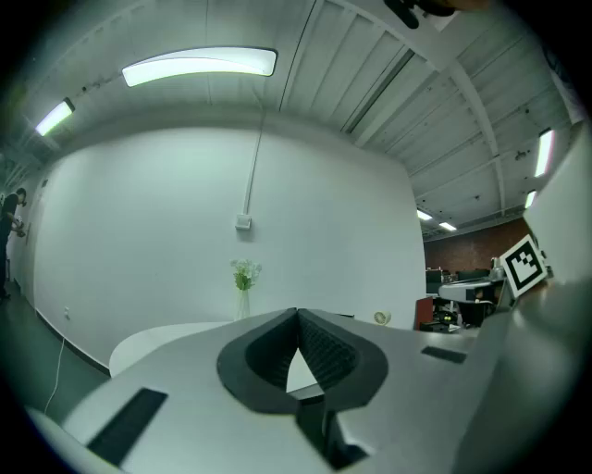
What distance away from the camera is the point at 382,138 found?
1380 millimetres

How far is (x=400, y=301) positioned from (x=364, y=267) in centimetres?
56.1

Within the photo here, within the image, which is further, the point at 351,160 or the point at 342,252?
the point at 351,160

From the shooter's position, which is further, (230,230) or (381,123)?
(381,123)

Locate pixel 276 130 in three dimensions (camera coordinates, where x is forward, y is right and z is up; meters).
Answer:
(1.106, -0.186, 1.000)

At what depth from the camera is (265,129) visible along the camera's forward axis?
1080mm

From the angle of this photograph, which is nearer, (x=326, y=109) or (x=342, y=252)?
(x=342, y=252)

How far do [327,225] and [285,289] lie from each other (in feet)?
1.78

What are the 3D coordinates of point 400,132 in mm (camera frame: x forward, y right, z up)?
(1241, 1285, 1307)

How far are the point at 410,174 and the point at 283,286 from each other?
252.2 cm

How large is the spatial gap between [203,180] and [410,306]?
83.96 inches

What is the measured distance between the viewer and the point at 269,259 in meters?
0.85

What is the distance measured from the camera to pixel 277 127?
112.4 centimetres

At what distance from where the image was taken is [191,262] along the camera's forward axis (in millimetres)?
722

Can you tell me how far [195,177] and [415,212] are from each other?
2294 millimetres

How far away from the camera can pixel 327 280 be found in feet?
3.02

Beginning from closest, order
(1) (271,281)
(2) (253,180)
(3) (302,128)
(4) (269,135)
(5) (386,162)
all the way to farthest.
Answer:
(1) (271,281) → (2) (253,180) → (4) (269,135) → (3) (302,128) → (5) (386,162)

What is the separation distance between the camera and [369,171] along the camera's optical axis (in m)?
1.31

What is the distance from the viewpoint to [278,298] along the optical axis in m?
0.81

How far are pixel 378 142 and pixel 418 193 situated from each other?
1464 millimetres

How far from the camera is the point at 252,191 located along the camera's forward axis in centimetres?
91.8

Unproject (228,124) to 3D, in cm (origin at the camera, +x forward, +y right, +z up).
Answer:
(100.0, -61.7, 104.8)

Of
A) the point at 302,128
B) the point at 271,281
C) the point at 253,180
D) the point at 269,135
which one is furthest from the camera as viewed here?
the point at 302,128
